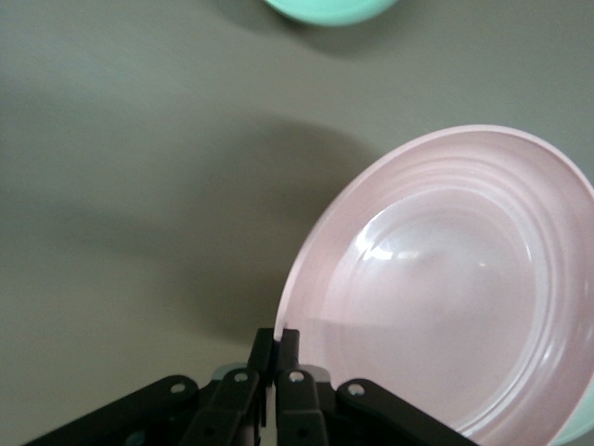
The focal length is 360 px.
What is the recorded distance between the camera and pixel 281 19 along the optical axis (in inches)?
10.68

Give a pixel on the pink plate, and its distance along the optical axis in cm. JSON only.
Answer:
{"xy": [445, 289], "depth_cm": 19.0}

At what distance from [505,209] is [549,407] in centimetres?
11.3

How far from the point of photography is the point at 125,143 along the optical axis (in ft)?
0.927

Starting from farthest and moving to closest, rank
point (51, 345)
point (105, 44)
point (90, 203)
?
point (51, 345) → point (90, 203) → point (105, 44)

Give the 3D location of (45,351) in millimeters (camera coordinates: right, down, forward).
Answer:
(-227, 111, 319)

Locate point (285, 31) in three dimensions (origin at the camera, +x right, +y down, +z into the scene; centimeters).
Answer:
(-1.1, -15.0, 27.4)

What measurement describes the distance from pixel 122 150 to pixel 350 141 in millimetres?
184

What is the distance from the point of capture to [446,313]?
0.192 meters

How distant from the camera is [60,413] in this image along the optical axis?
0.335 metres

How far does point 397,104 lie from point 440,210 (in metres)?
0.149

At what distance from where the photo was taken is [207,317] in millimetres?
326

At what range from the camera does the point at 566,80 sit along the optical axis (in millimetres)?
305

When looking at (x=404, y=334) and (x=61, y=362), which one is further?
(x=61, y=362)

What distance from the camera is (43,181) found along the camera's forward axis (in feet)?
0.928

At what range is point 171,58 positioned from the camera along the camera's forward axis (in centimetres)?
27.1

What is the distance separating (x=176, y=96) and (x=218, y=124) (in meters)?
0.038

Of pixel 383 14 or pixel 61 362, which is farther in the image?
pixel 61 362
